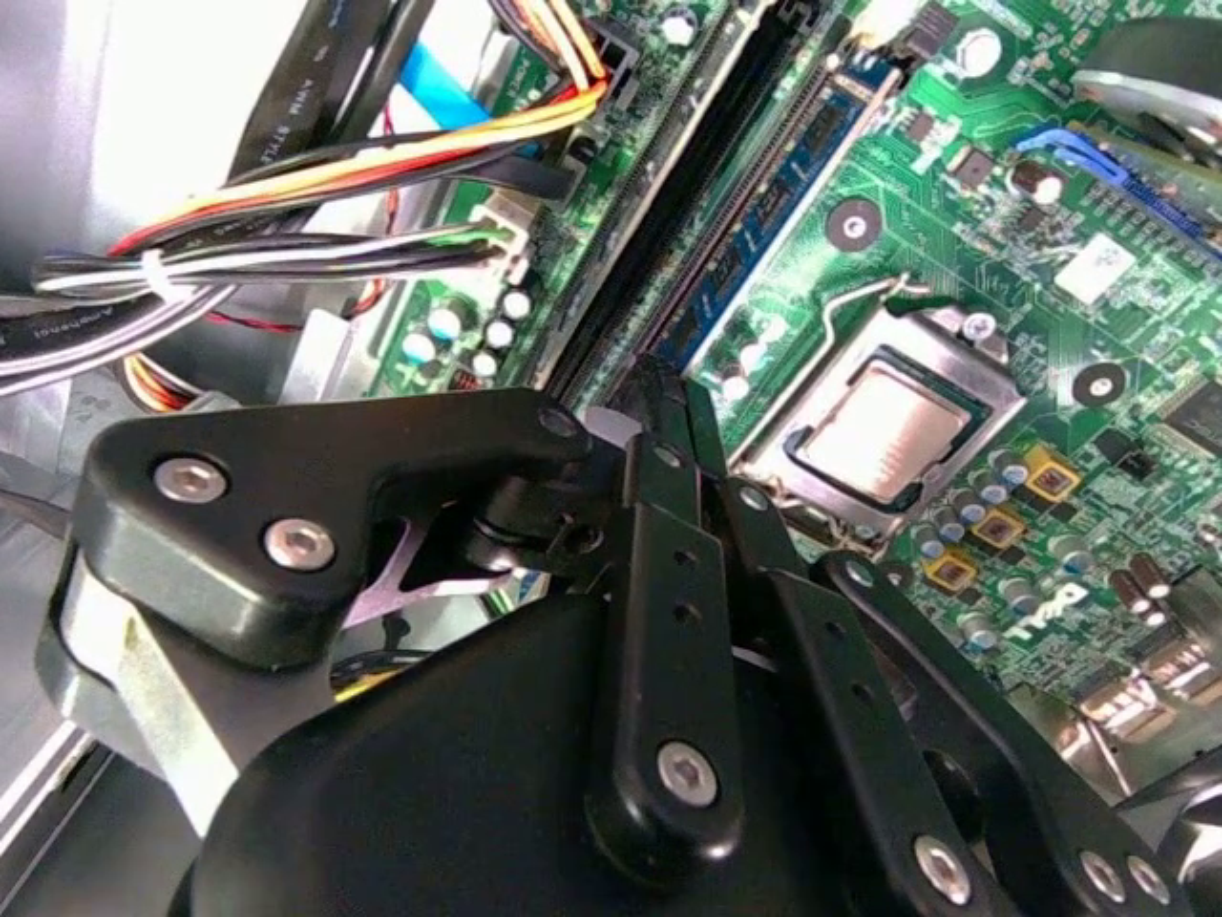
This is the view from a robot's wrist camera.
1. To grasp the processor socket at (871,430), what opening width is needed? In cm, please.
5.6 cm
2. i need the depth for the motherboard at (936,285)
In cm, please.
17.3 cm
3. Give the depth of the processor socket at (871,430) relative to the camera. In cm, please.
18.9 cm
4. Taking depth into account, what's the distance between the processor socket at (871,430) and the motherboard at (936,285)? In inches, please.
1.5 in
